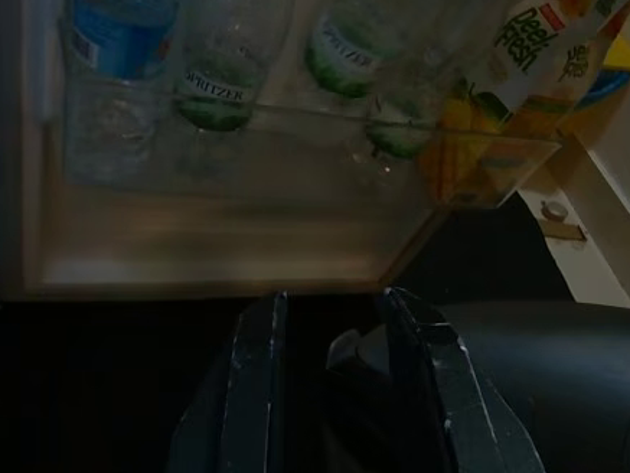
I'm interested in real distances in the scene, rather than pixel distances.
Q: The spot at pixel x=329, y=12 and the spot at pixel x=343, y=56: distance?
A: 3.2 cm
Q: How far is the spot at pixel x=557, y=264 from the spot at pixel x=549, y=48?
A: 76.3 cm
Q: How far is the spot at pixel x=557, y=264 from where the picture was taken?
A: 110.5 cm
